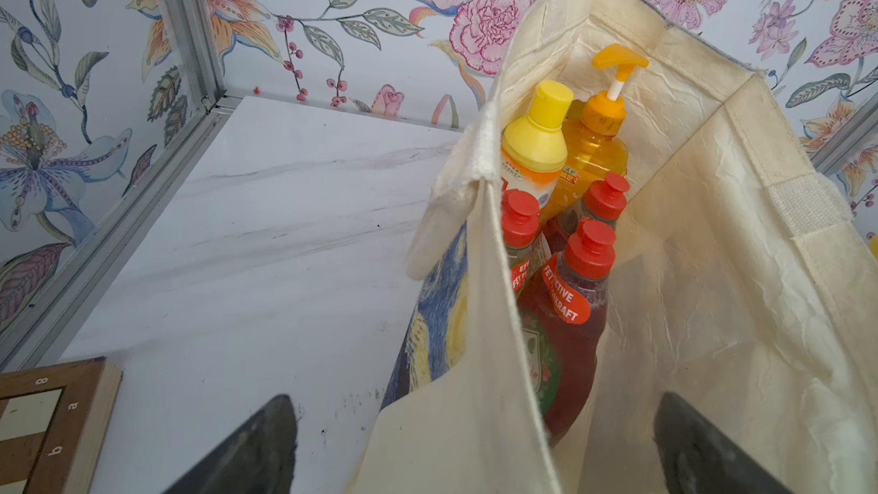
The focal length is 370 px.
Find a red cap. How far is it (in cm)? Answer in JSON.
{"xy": [589, 249], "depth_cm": 21.9}
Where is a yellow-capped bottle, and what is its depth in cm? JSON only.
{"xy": [596, 153], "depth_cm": 31.9}
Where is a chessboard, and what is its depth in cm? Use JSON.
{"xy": [58, 426], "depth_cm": 23.7}
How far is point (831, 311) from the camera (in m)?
0.203
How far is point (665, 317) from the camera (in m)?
0.304
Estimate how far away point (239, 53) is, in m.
0.564
